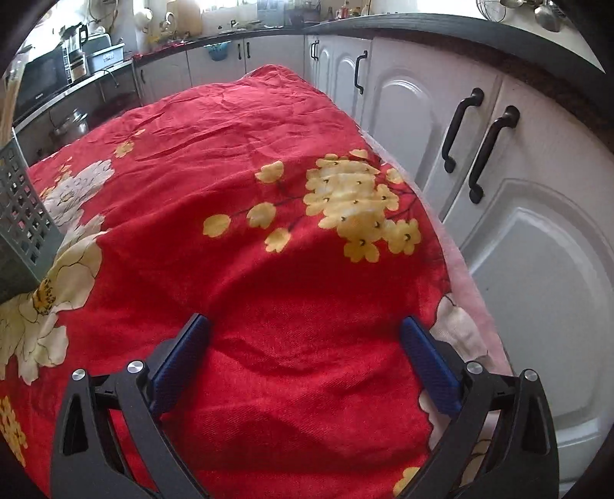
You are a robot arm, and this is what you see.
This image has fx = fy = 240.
- What's the depth of the spot at (169, 187) in this frame?
- 144 mm
- Depth to the spot at (309, 361), please.
- 84 mm
- I'd like the distance from the camera to the spot at (121, 189).
- 149 mm
- How far apart, point to point, are the spot at (121, 189) and the spot at (501, 309)?
- 434 mm
- distance from the spot at (297, 185) to the spot at (371, 106)?
- 513 mm
- camera to the spot at (501, 309) distance pls
- 219 mm
